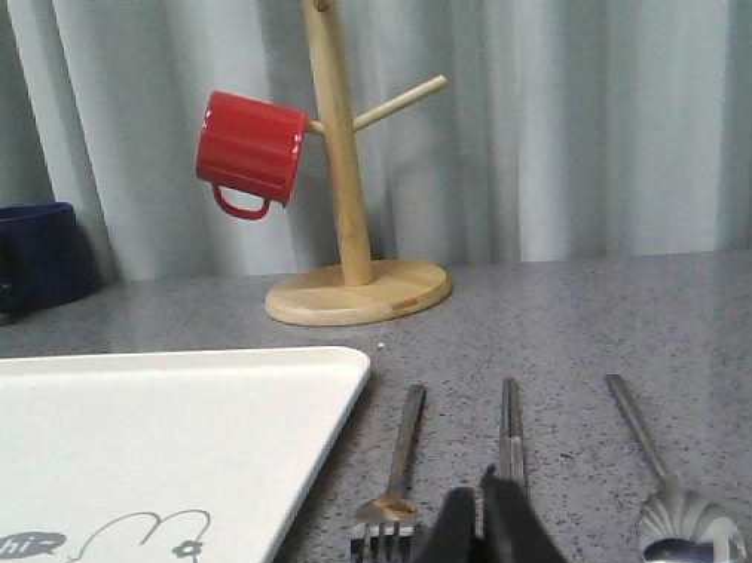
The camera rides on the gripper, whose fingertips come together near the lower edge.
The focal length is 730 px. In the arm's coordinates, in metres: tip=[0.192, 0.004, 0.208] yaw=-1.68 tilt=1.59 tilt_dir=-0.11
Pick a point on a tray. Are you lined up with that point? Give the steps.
Tray: at (179, 433)
Where the gripper would land if lowered straight down: below the picture
Error right in the picture ≈ -0.168 m
Error up in the picture ≈ 0.248 m
Picture right, in the arm's axes = (cos(yaw), sin(yaw)) = (cos(-1.68), sin(-1.68)) = (-0.109, -0.994)
Picture up, in the arm's axes = (-sin(yaw), cos(yaw)) = (0.994, -0.109)
Move = error right × picture right + error up × picture up = -0.168 × (-0.109, -0.994) + 0.248 × (0.994, -0.109) = (0.265, 0.140) m
Target = tip + move = (0.192, 0.004) + (0.265, 0.140) = (0.457, 0.144) m
Length of the move = √(0.265² + 0.140²) = 0.300 m
Lined up (within 0.02 m)? 0.300 ≥ 0.02, so no
